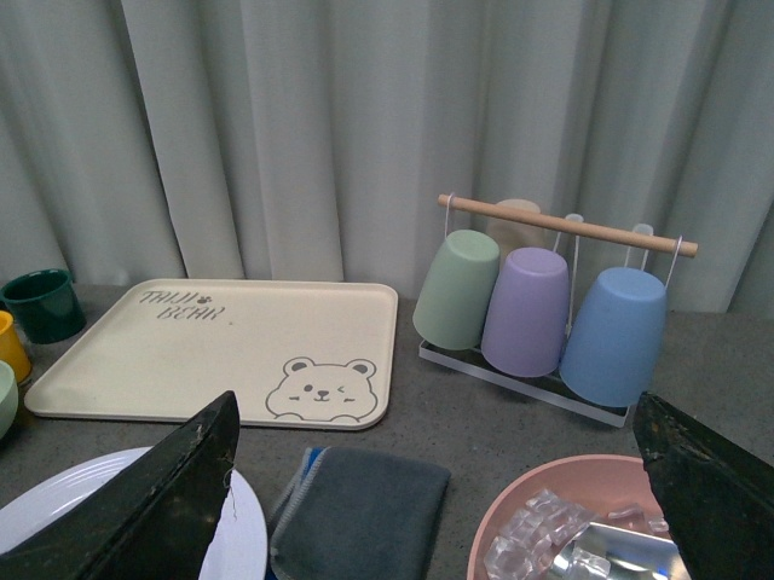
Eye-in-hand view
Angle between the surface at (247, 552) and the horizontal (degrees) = 22
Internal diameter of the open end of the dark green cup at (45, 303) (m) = 0.07
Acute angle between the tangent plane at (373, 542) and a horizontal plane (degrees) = 3
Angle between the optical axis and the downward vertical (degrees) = 60
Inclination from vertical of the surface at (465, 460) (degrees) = 90
